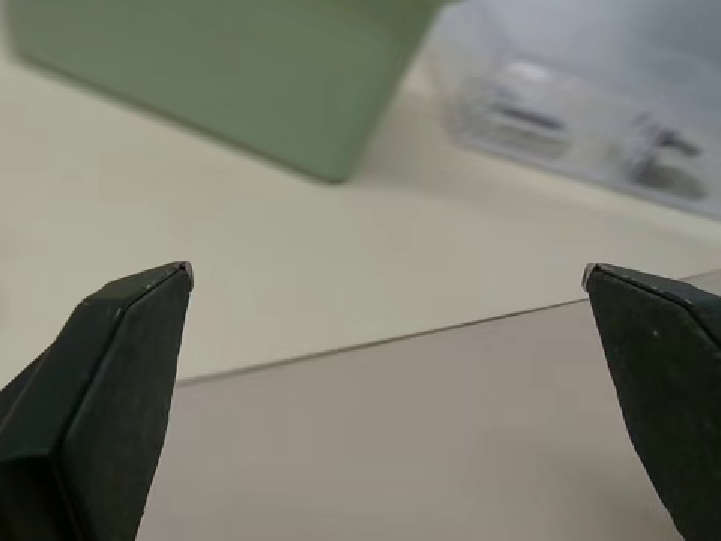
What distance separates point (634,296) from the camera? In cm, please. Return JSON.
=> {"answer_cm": 8.9}
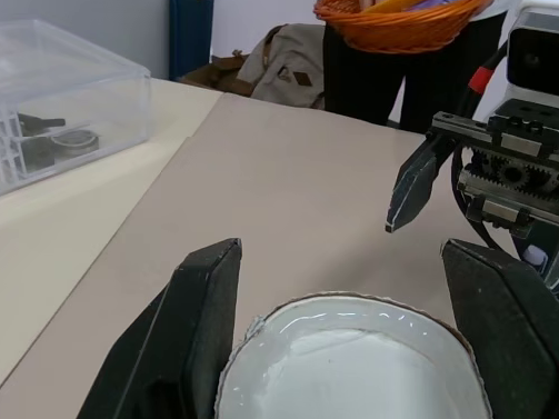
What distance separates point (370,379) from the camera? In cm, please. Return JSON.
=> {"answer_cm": 7.9}
